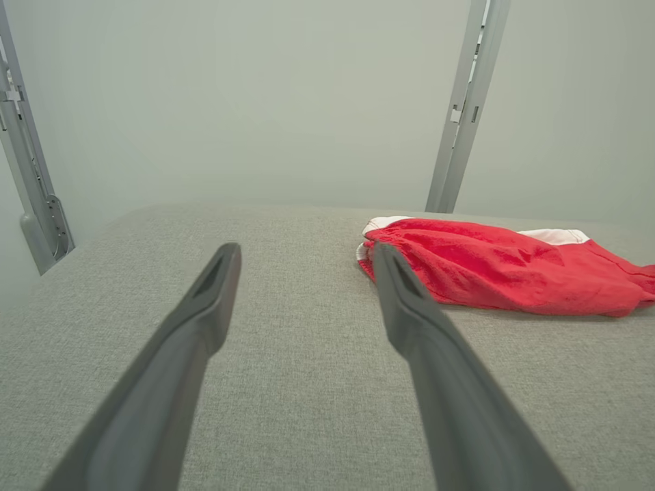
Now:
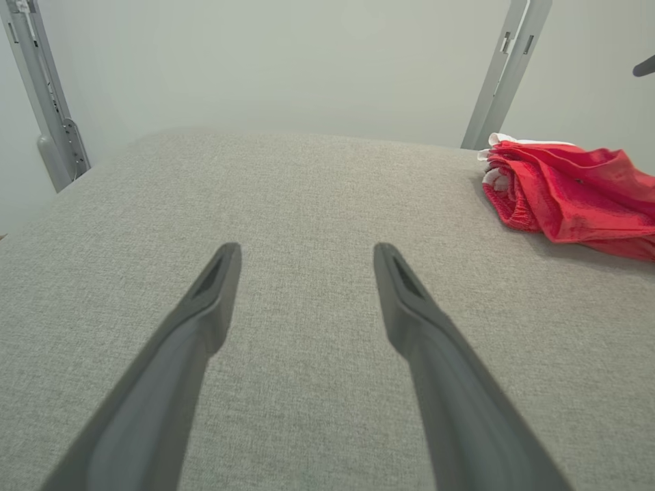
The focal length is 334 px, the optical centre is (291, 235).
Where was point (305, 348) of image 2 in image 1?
[268, 435]
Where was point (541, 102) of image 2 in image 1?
[493, 164]
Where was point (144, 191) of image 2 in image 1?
[120, 276]
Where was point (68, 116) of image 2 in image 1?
[51, 192]
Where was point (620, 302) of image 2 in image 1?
[565, 365]
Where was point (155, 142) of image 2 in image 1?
[133, 223]
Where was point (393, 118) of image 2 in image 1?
[361, 184]
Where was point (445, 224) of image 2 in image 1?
hidden
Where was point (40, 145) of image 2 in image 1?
[23, 223]
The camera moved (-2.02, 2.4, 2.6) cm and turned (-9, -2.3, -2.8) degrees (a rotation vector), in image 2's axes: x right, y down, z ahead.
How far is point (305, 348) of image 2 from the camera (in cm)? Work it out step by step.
In image 1: (268, 435)
Lens distortion: small
Without the rotation = (268, 435) rotated by (9, 2.3, 2.8) degrees = (275, 368)
Shift in x = 275 − 305 = -30 px
Pixels from centre = 275 − 291 = -16 px
Depth = (focal length × move right − pixels from centre × move ahead) / shift = (334 × (-2.02) − (-16) × 2.6) / (-30) = (-674.68 − (-41.6)) / (-30) = -633.08 / (-30) = 21.1 cm
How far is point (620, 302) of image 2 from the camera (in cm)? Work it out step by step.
In image 1: (565, 365)
Lens distortion: too large to triangulate
Estimated depth ≈ 24.0 cm
